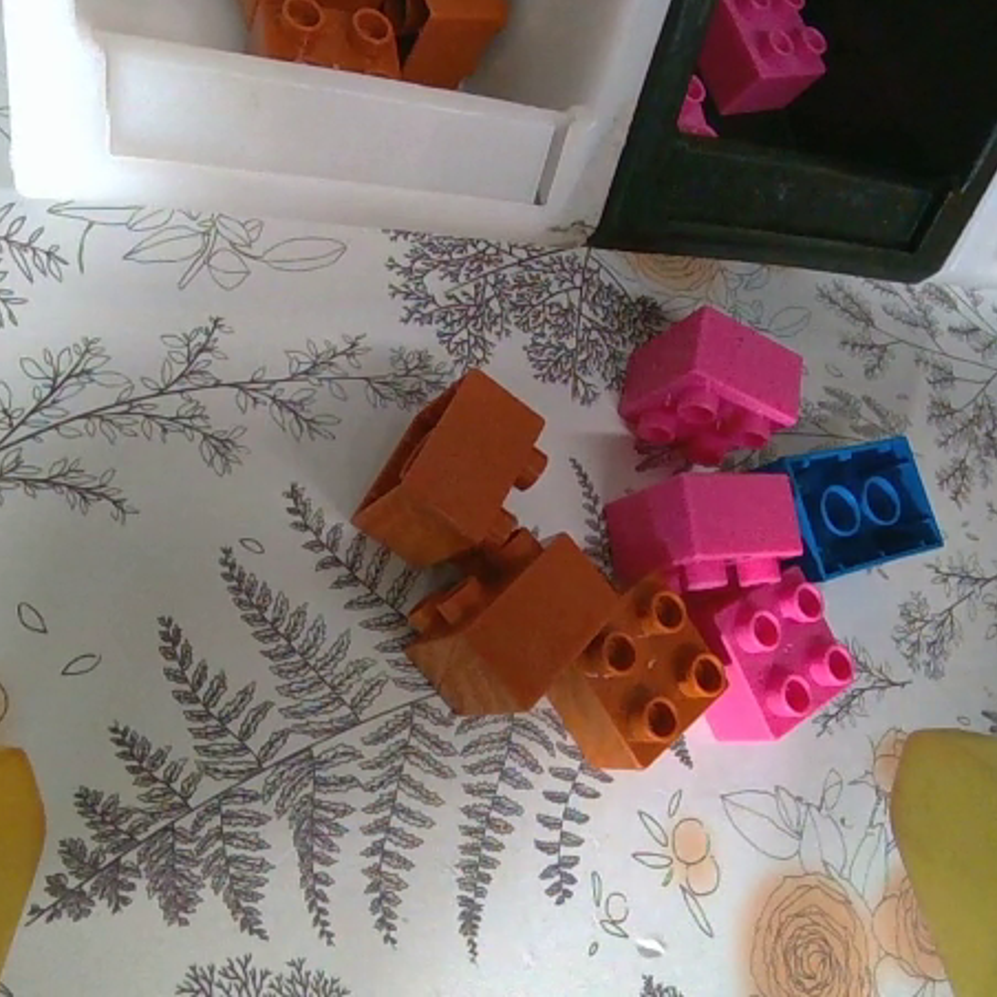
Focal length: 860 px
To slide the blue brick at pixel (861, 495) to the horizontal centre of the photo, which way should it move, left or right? Left
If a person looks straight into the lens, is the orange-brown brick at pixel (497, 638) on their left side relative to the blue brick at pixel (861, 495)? No
